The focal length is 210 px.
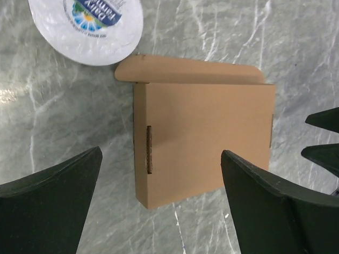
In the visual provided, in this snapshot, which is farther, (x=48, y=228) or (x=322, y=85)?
(x=322, y=85)

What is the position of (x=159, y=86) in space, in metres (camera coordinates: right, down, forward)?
(-0.009, -0.039, 0.204)

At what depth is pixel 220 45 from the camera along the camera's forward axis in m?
0.28

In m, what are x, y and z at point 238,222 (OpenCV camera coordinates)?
(0.037, 0.052, 0.113)

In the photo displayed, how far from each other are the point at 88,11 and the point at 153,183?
0.16 metres

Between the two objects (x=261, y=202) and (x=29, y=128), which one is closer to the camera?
(x=261, y=202)

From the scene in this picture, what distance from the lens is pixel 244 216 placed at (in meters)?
0.10

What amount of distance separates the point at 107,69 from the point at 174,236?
0.742 feet

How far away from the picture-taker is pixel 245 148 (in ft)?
0.91

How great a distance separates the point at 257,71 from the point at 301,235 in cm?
30.4

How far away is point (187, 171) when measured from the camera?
0.771 ft

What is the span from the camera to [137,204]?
24.6 cm

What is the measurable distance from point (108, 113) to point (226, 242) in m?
0.28

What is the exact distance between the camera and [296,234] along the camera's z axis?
2.46 inches

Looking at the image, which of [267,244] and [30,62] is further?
[30,62]

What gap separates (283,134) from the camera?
1.248 feet

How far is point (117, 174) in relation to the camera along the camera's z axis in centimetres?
23.0

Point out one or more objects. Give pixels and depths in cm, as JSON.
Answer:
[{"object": "white round foil-lidded cup", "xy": [87, 25], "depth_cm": 14.1}]
